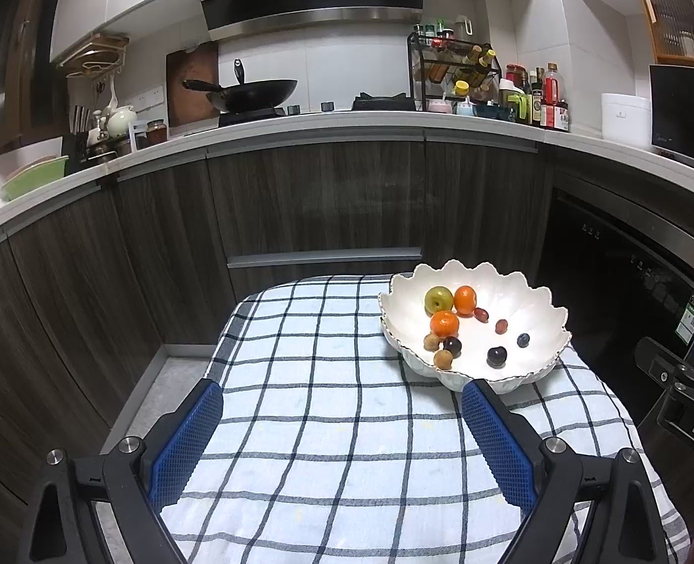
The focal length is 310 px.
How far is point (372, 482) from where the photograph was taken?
250mm

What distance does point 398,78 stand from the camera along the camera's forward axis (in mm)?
1081

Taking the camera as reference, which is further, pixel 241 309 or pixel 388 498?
pixel 241 309

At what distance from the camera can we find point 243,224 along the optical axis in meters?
0.824

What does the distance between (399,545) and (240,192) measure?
0.828 metres

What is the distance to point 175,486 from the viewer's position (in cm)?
6.1

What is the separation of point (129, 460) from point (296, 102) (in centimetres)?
135.6

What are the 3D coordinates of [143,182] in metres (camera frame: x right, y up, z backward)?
(-0.607, 0.307, -0.738)

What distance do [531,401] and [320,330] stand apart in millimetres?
325

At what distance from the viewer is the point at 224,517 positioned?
20.9cm

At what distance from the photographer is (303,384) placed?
37.4 cm

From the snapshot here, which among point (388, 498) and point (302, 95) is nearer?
point (388, 498)

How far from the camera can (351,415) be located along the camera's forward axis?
0.331m

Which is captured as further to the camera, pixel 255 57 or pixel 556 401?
pixel 255 57

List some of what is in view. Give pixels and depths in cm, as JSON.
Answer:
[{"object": "counter", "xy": [346, 125], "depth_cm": 67.7}, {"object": "green fruit", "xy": [439, 300], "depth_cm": 46.0}, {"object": "white scalloped bowl", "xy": [540, 306], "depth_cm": 41.2}, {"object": "wok", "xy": [251, 92], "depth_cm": 79.8}, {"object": "blueberry", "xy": [523, 339], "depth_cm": 39.0}, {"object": "checked cloth", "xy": [326, 435], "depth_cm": 30.5}]

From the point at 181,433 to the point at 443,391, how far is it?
342 millimetres

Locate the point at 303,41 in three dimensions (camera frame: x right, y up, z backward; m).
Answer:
(-0.174, 1.018, -0.987)

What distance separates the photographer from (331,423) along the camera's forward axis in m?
0.320
